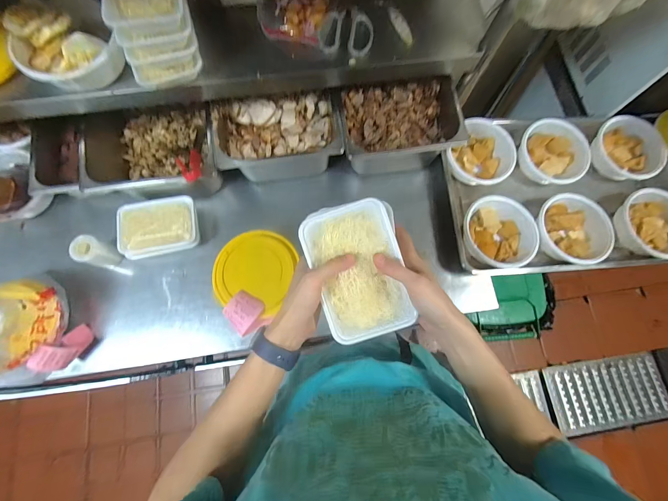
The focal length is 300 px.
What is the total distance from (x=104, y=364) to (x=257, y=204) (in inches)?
19.77

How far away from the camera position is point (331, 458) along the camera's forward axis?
0.273 m

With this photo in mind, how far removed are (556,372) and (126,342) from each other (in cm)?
176.3

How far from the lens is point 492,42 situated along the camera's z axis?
0.561 m

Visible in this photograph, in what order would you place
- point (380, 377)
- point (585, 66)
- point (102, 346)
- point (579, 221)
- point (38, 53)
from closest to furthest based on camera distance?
point (380, 377), point (38, 53), point (102, 346), point (579, 221), point (585, 66)

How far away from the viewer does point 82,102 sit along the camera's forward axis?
2.057ft

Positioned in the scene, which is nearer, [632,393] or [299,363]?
[299,363]

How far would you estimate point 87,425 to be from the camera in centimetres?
139.2

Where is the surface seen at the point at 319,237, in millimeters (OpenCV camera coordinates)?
(-18, -17, 385)

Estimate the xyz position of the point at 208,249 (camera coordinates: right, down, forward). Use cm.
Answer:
(-29.7, -0.4, 71.8)

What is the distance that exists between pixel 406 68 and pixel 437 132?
17.5cm

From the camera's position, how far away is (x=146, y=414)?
1.408 metres

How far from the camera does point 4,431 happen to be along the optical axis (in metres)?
1.445

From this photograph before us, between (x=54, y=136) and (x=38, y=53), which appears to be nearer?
(x=38, y=53)

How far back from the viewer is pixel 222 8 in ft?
1.912

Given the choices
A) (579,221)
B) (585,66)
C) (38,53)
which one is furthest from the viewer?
(585,66)

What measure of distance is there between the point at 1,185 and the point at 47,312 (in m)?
0.286

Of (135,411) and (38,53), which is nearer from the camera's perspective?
(38,53)

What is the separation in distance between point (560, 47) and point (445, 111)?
546 mm

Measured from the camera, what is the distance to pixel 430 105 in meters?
0.691

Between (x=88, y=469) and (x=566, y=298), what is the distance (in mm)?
2401

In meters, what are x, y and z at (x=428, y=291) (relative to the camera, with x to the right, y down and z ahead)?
(0.110, 0.047, 0.348)

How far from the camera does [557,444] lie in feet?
1.110
